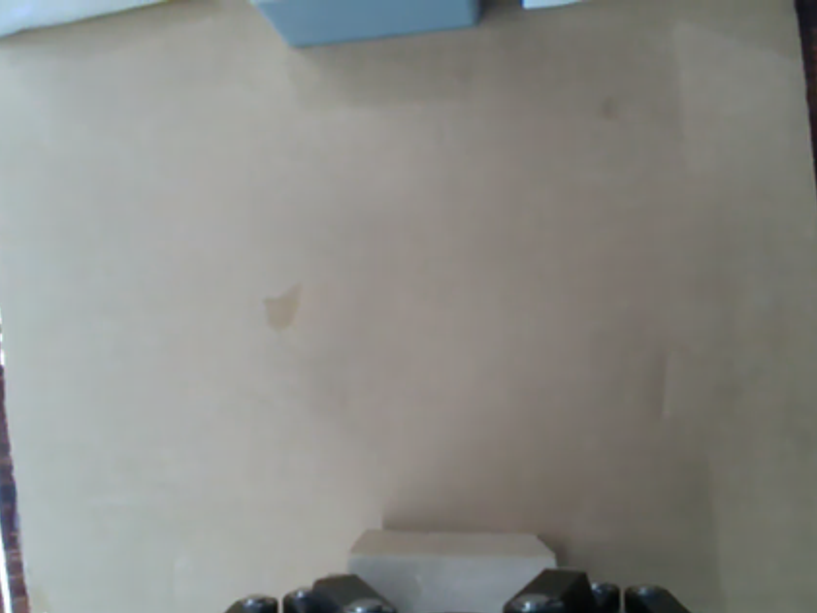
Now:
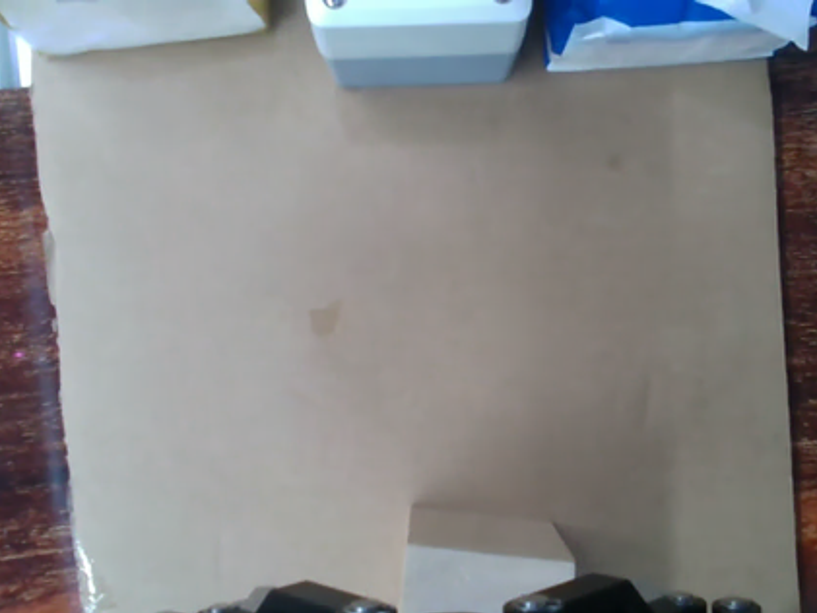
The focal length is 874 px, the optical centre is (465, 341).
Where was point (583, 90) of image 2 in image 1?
[568, 27]
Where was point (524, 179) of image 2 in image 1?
[505, 137]
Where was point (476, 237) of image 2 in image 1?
[451, 207]
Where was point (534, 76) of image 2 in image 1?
[510, 15]
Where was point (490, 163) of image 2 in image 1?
[463, 122]
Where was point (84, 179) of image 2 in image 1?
[25, 169]
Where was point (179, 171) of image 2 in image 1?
[123, 154]
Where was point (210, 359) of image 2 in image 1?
[161, 360]
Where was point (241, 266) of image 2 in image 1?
[191, 255]
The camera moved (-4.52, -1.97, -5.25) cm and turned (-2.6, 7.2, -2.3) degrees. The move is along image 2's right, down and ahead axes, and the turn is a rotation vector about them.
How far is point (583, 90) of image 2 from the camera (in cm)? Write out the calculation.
Same point in image 1: (568, 27)
Lens distortion: small
Without the rotation = (568, 27) rotated by (2.6, -7.2, 2.3) degrees = (472, -14)
Disparity in x = 472 - 583 = -111 px
Pixels from centre = 472 - 465 = 7 px
Depth = (focal length * move right - pixels from centre * move ahead) / disparity = (874 * (-4.52) - 7 * (-5.25)) / (-111) = (-3950.48 - (-36.75)) / (-111) = -3913.73 / (-111) = 35.3 cm
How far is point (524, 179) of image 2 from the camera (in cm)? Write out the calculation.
Same point in image 1: (505, 137)
Lens distortion: small
Without the rotation = (505, 137) rotated by (2.6, -7.2, 2.3) degrees = (404, 94)
Disparity in x = 404 - 524 = -120 px
Pixels from centre = 404 - 465 = -61 px
Depth = (focal length * move right - pixels from centre * move ahead) / disparity = (874 * (-4.52) - (-61) * (-5.25)) / (-120) = (-3950.48 - 320.25) / (-120) = -4270.73 / (-120) = 35.6 cm
